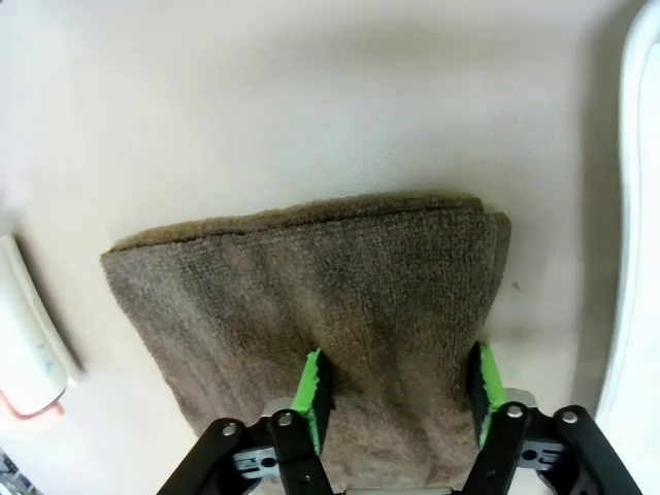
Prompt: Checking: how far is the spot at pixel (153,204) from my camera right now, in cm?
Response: The spot at pixel (153,204) sits about 14.3 centimetres away.

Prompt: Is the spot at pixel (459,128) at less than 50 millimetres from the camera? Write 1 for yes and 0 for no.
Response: 0

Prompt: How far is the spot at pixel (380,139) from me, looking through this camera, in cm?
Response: It's 11.7 centimetres away.

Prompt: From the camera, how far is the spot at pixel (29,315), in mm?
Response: About 167 millimetres.

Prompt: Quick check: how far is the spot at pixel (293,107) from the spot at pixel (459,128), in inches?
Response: approx 2.1 inches

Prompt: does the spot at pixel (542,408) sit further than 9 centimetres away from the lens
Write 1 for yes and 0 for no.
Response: 1

